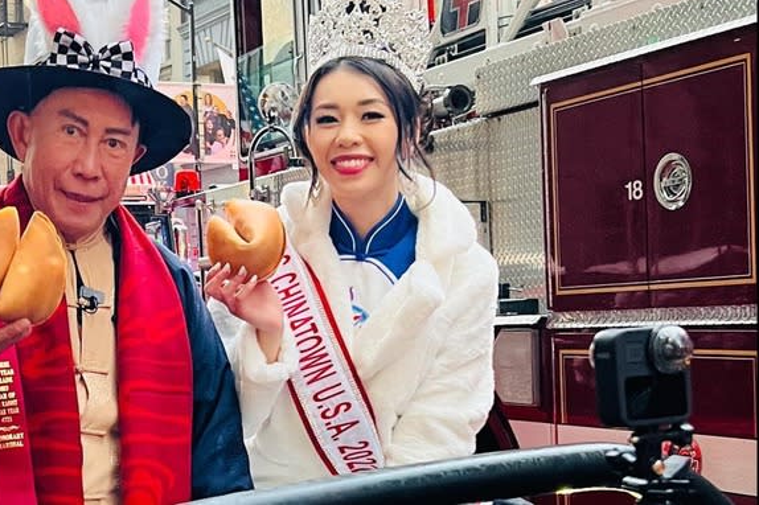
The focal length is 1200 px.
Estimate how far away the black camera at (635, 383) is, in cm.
110.1
